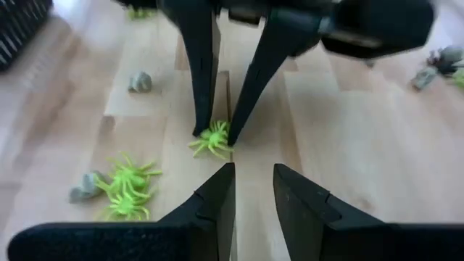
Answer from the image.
Distance between end-effector fingertips and the green spider located at [213, 136]?
A: 19.6 centimeters B: 12.3 centimeters C: 7.7 centimeters D: 4.9 centimeters
D: 4.9 centimeters

